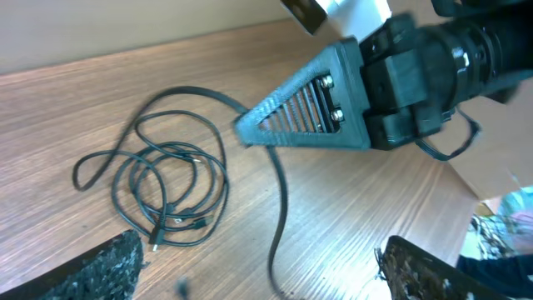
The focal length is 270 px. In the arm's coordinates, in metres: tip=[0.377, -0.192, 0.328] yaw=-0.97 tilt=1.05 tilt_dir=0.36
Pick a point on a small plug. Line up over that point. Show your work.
Small plug: at (202, 221)
Where the gripper would land: (166, 295)
Error right in the picture ≈ 0.034 m
Error up in the picture ≈ 0.104 m
Picture right, in the arm's axes = (cos(yaw), sin(yaw)) = (cos(-0.97), sin(-0.97)) = (0.565, -0.825)
Picture up, in the arm's axes = (-sin(yaw), cos(yaw)) = (0.825, 0.565)
Move = error right × picture right + error up × picture up = 0.034 × (0.565, -0.825) + 0.104 × (0.825, 0.565) = (0.105, 0.031) m
Goal = tip + move = (0.377, -0.192) + (0.105, 0.031) = (0.482, -0.161) m
Length of the move = √(0.105² + 0.031²) = 0.109 m
Lined up already (within 0.02 m)? 0.109 ≥ 0.02, so no
